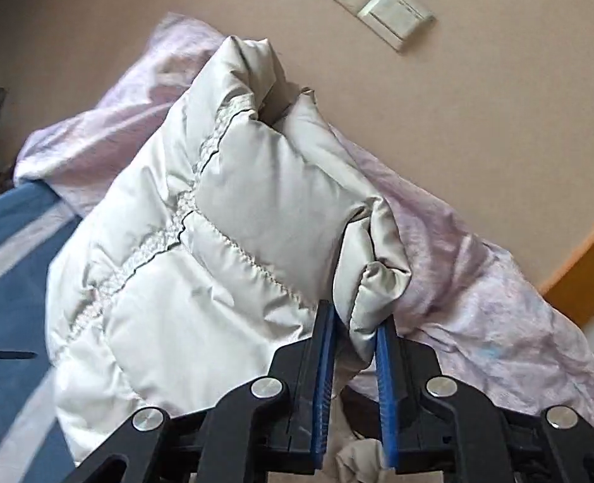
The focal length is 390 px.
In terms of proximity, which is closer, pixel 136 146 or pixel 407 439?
pixel 407 439

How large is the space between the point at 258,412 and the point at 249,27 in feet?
2.049

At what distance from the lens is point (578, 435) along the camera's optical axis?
5.1 cm

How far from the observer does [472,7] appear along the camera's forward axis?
496 millimetres

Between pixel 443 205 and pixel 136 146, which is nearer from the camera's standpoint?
pixel 136 146

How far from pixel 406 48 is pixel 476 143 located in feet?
0.647

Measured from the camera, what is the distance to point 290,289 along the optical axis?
12.8cm

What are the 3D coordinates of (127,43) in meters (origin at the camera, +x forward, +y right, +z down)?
(0.595, -0.323, -0.347)

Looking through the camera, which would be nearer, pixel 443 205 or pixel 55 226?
pixel 55 226

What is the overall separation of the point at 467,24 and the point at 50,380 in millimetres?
724

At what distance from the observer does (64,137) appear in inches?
18.41

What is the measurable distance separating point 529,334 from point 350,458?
14.53 inches

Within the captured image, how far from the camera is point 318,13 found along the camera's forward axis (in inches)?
21.28

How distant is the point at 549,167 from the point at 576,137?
0.079 metres

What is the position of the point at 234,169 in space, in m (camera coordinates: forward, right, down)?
(0.130, -0.022, -0.024)

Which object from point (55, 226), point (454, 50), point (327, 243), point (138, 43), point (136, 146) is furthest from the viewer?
point (138, 43)

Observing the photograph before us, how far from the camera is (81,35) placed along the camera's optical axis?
1.956 feet

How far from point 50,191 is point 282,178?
0.471 meters

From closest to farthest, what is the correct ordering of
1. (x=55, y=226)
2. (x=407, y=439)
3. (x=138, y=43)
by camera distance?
(x=407, y=439)
(x=55, y=226)
(x=138, y=43)

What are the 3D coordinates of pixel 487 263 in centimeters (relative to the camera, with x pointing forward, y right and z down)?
(60.5, 32.1, 4.2)

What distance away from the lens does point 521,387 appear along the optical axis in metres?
0.571

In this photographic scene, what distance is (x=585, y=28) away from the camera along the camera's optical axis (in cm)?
46.4

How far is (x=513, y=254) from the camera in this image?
2.131 feet
